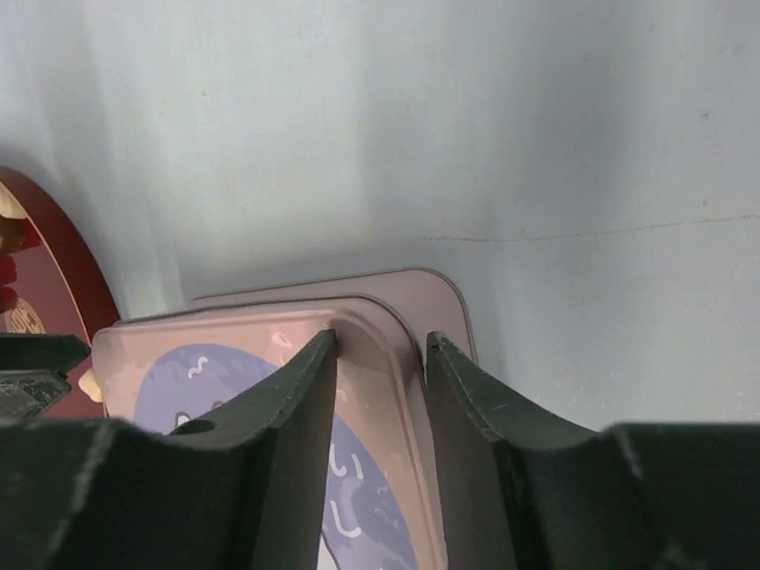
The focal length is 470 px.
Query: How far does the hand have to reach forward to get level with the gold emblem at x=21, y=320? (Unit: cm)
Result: 14.5 centimetres.
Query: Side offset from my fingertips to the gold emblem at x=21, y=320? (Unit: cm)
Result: 30.9 centimetres left.
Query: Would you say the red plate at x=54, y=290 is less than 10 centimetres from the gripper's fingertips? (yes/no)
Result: No.
